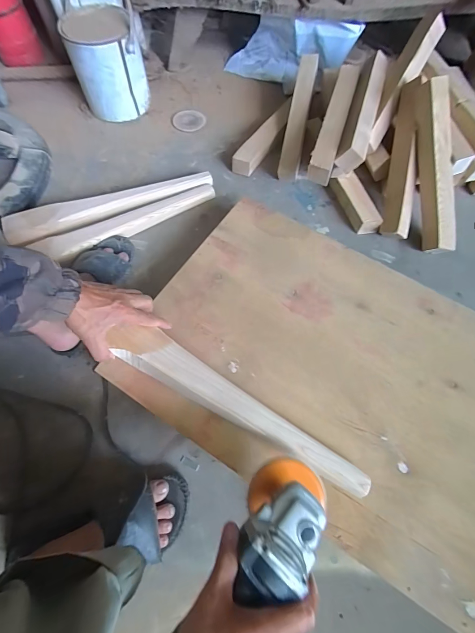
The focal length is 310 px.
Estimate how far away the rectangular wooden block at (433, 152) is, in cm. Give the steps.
Opposite edges: (431, 78), (440, 250)
Actual size ≈ 35.8 cm
Size in the image = √((440 - 431)² + (250 - 78)²) = 172 px
Depth = focal length × actual size / size in the image = 310 × 35.8 / 172 = 64.5 cm
